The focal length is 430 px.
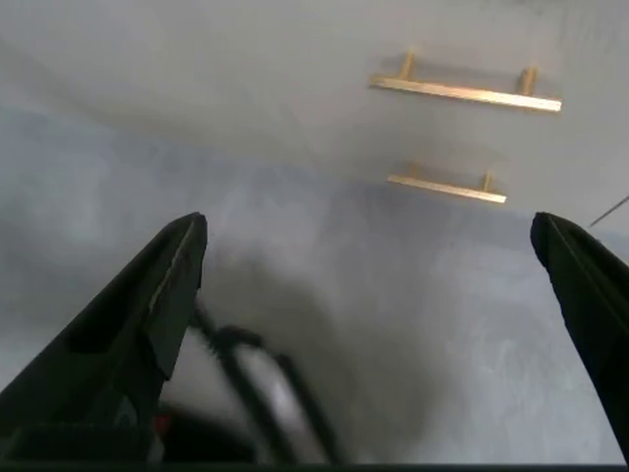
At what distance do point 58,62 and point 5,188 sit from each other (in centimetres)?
52.5

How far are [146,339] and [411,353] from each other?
0.630 m

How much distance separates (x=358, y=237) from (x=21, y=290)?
0.683 m

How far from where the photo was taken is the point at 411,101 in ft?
1.374

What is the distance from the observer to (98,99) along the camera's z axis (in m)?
0.665

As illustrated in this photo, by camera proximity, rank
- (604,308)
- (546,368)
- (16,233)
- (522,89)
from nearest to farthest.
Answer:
(604,308), (522,89), (546,368), (16,233)

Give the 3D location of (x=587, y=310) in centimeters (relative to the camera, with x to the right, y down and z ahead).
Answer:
(6.2, 1.7, 9.4)

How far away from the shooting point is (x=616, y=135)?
0.381 meters

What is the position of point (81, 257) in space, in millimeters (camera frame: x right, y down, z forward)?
(-454, 41, 869)

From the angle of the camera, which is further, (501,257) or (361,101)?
(501,257)

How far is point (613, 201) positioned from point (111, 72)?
25.66 inches

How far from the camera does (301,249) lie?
0.752 meters

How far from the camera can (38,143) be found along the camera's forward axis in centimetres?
96.3

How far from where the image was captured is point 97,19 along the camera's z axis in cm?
43.6

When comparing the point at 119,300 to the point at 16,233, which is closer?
the point at 119,300

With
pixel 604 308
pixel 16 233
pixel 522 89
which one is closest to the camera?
pixel 604 308

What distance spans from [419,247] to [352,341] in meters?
0.188

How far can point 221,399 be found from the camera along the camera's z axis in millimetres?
717

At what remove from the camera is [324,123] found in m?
0.524

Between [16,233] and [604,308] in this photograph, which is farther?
[16,233]

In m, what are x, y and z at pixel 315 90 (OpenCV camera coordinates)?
(0.001, -0.152, 0.452)

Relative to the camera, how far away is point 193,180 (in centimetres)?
84.0

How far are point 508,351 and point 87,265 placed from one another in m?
0.770
